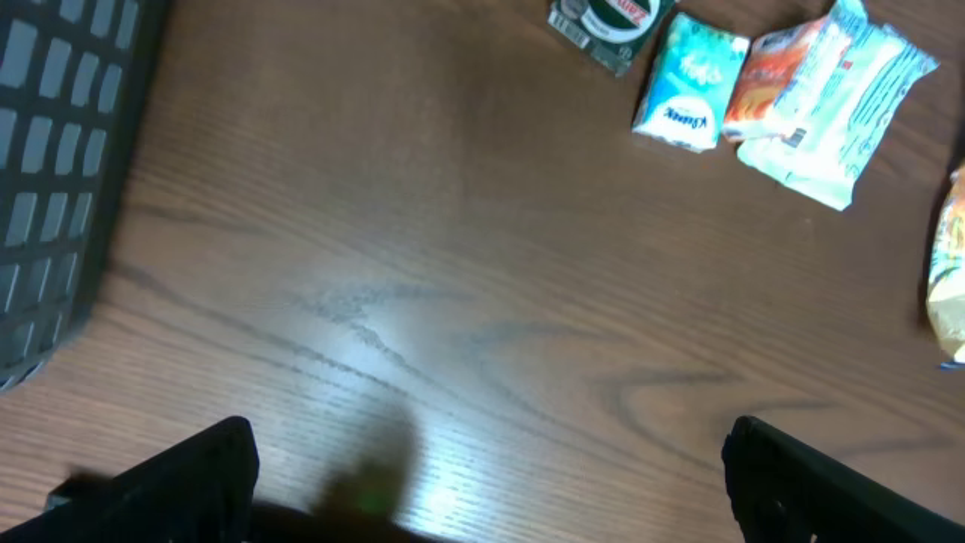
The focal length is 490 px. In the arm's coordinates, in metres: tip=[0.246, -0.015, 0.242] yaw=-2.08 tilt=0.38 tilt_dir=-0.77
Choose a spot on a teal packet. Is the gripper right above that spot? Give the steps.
Teal packet: pixel (698, 65)
Spot straight below the gripper: (446, 286)
Error right in the image ≈ 0.161 m
Error up in the image ≈ 0.148 m
Image right, in the arm's axes = (cos(yaw), sin(yaw)) = (cos(-2.08), sin(-2.08)) = (-0.487, -0.873)
Image up, in the arm's axes = (-sin(yaw), cos(yaw)) = (0.873, -0.487)
Move = error right * image right + error up * image up = 0.161 * (-0.487, -0.873) + 0.148 * (0.873, -0.487) = (0.051, -0.213) m
New position = tip + move = (0.246, -0.015) + (0.051, -0.213) = (0.297, -0.228) m
Length of the move = sqrt(0.051^2 + (-0.213)^2) = 0.219 m
Lined up (within 0.02 m)? 0.219 >= 0.02, so no
